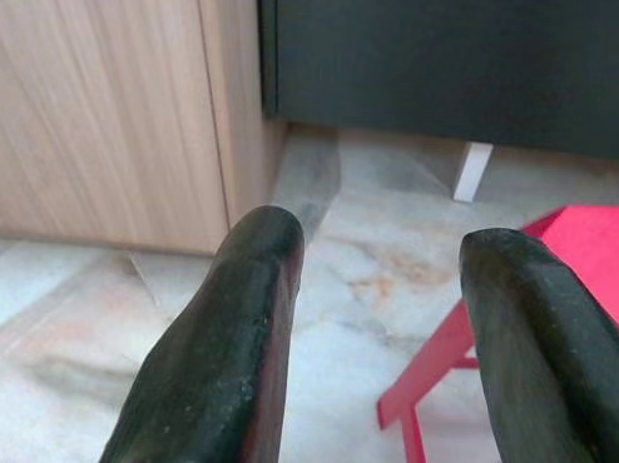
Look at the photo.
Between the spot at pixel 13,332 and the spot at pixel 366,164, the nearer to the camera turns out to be the spot at pixel 13,332.
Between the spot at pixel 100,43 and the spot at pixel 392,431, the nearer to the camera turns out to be the spot at pixel 100,43.
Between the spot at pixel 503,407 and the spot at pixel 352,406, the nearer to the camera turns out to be the spot at pixel 503,407.
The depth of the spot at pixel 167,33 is forty-eight centimetres.
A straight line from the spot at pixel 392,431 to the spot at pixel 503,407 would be sixty-four centimetres long.
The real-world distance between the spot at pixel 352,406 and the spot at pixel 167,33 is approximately fifty-one centimetres.
